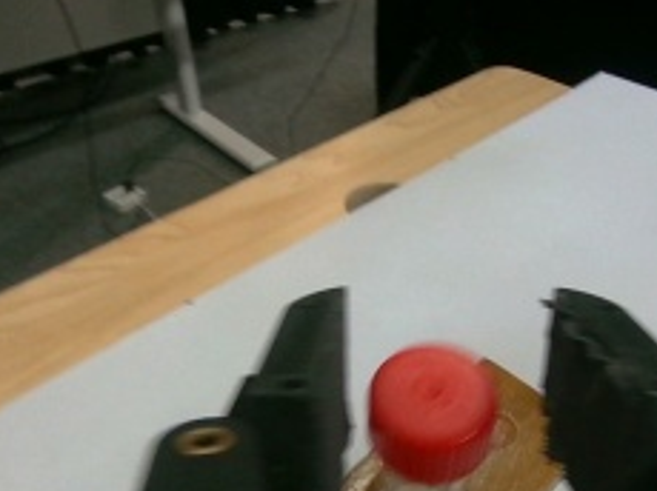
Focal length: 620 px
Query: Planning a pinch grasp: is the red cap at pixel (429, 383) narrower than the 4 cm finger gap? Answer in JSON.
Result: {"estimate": true}
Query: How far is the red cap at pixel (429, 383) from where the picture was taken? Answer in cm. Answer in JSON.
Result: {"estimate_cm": 8.2}
